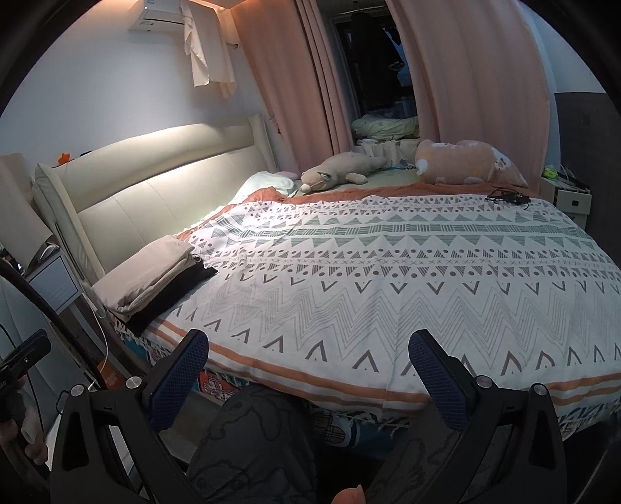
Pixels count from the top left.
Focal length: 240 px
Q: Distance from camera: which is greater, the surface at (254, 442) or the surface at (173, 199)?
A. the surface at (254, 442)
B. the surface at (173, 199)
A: B
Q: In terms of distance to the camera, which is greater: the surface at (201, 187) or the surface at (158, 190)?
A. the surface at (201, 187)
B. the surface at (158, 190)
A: A
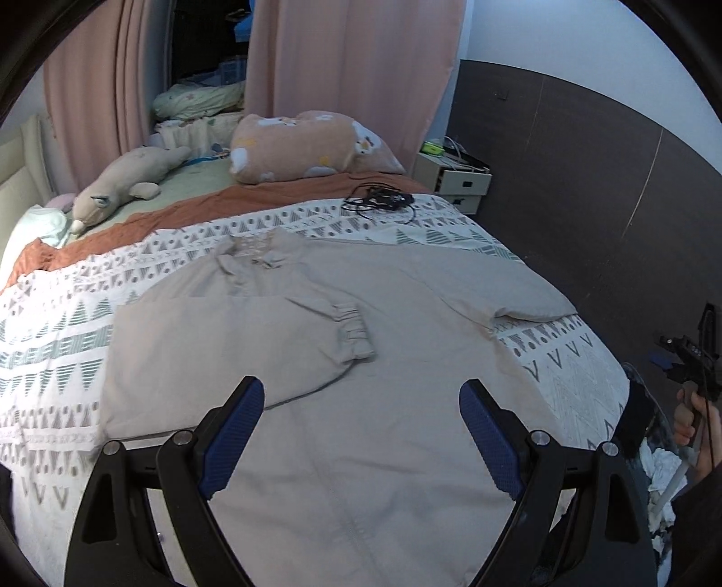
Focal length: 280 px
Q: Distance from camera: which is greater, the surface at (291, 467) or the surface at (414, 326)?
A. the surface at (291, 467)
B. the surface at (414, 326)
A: B
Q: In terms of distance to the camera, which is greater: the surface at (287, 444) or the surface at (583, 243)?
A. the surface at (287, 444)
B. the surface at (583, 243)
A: B
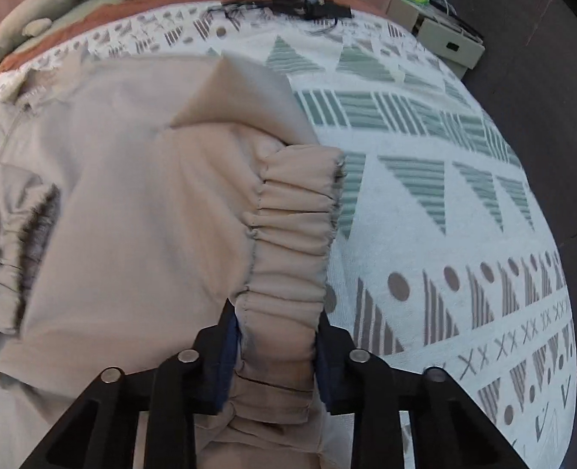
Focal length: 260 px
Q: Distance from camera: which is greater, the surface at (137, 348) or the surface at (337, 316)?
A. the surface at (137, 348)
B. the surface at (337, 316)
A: B
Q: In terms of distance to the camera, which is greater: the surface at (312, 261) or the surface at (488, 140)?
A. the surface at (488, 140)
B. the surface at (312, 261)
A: A
